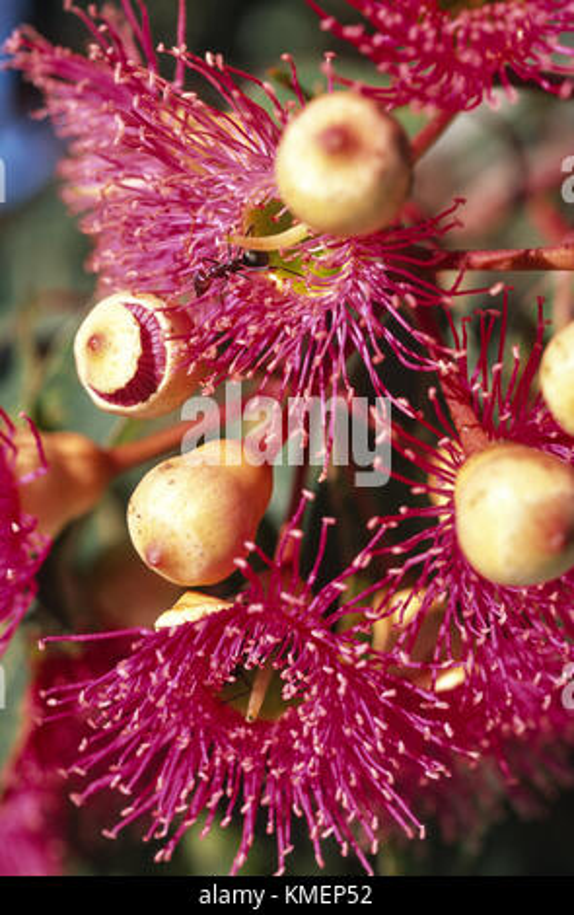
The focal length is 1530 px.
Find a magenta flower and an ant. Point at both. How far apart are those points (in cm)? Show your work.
Magenta flower: at (294, 729), depth ≈ 13.8 cm
Ant: at (228, 269), depth ≈ 13.1 cm
Gap in the image plane ≈ 4.1 cm
Depth gap = 13.8 - 13.1 = 0.7 cm
Distance = √(gap in the image plane² + depth gap²) = √(4.1² + 0.7²) = 4.2 cm
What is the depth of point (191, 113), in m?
0.131
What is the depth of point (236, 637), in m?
0.134
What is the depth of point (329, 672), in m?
0.131
